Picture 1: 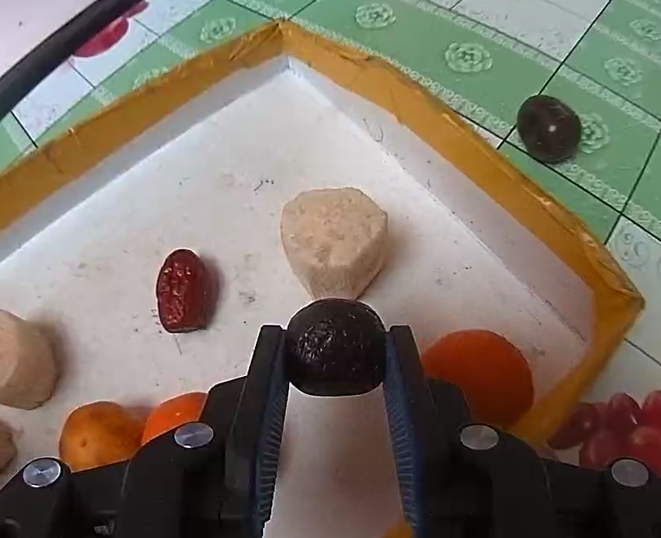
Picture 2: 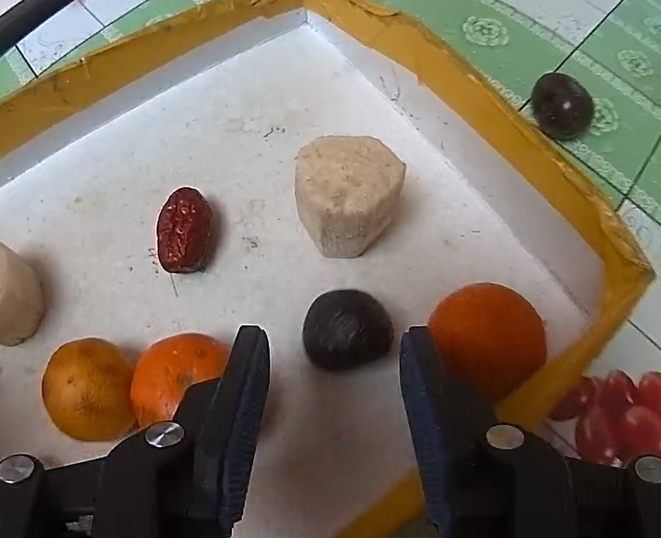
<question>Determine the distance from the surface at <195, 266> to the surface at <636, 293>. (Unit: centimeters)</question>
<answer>13.6</answer>
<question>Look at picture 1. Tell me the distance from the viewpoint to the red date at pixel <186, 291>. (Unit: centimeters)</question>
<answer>16.8</answer>
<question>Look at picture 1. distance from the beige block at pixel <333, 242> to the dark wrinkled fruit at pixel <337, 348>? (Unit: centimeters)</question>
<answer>4.1</answer>
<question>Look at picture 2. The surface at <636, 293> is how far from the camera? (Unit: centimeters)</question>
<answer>11.8</answer>
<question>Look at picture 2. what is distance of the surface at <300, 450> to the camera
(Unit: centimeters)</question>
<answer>14.5</answer>
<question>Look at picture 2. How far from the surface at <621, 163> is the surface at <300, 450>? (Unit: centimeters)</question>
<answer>16.8</answer>
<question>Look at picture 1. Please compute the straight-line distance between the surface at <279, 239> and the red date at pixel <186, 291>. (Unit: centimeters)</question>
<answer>4.1</answer>
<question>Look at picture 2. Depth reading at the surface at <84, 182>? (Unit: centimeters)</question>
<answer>18.7</answer>
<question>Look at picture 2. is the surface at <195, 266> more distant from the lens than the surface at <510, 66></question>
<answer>Nope</answer>
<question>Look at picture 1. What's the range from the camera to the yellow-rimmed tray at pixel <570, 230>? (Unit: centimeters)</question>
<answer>12.9</answer>
